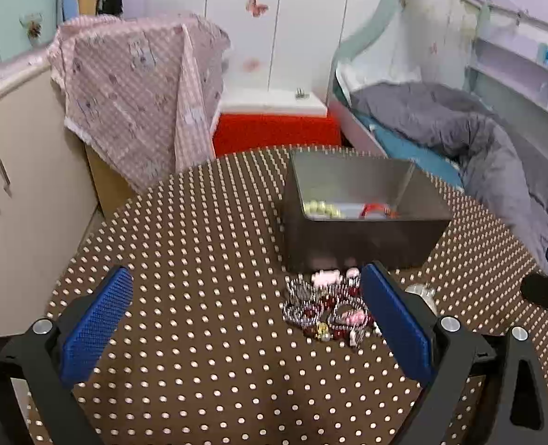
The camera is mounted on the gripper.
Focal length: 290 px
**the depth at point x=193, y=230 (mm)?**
266 mm.

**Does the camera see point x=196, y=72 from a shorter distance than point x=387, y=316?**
No.

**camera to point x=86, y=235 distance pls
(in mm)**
1009 mm.

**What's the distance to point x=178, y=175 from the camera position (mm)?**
327 mm.

